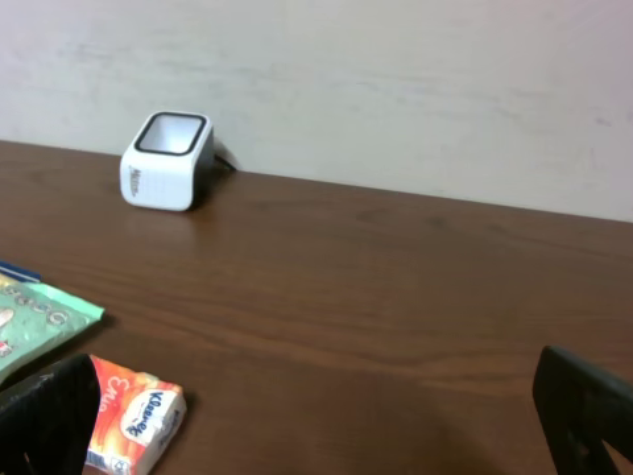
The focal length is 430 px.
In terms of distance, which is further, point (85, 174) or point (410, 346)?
point (85, 174)

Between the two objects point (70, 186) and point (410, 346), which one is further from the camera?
point (70, 186)

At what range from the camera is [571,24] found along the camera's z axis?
0.463 meters

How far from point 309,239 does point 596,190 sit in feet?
1.248

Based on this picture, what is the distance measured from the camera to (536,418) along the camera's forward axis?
3.57 inches

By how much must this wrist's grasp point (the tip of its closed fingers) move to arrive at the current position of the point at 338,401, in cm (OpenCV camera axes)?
(1.6, 7.7, 19.5)

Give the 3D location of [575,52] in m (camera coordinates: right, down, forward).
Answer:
(0.288, -0.206, 0.475)

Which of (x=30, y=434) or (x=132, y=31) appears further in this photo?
(x=132, y=31)

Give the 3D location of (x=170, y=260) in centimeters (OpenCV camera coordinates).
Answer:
(-14.0, 2.2, 41.0)

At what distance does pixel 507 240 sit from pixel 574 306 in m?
0.114

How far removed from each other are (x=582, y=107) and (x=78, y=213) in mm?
591

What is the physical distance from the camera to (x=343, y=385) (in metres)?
0.301

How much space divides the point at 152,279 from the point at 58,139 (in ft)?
1.229

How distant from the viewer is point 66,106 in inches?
23.22

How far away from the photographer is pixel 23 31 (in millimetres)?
548

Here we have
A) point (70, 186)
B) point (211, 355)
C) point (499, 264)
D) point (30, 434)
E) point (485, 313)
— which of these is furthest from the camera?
point (70, 186)

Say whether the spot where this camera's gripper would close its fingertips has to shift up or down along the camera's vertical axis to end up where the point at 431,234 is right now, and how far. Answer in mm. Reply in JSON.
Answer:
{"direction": "up", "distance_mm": 38}

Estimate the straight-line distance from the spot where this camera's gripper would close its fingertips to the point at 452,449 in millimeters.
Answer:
216

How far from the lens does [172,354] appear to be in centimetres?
31.2

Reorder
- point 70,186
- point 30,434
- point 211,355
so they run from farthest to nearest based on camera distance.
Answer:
1. point 70,186
2. point 211,355
3. point 30,434

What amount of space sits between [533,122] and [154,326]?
478 mm

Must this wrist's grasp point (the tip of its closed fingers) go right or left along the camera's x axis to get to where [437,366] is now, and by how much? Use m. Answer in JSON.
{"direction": "right", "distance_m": 0.093}

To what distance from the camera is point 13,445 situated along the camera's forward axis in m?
0.064

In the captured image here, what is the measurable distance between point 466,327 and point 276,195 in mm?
284

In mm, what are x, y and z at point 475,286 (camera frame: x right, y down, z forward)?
(153, 48, 415)

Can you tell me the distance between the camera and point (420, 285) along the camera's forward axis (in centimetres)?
41.0

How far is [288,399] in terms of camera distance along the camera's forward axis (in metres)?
0.289
